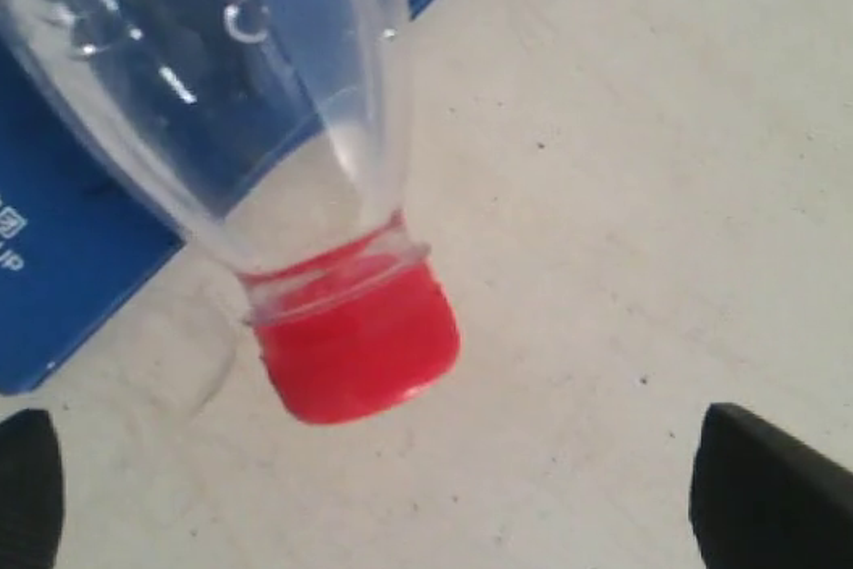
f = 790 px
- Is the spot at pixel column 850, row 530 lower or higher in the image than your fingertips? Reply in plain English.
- The spot at pixel column 850, row 530 is lower in the image.
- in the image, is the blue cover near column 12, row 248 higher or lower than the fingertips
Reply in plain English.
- The blue cover near column 12, row 248 is higher in the image.
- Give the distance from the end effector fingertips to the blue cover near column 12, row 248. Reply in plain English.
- Distance from the fingertips to the blue cover near column 12, row 248: 80 mm.
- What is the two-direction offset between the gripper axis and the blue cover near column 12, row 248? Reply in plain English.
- You'd move 68 mm left and 20 mm up.
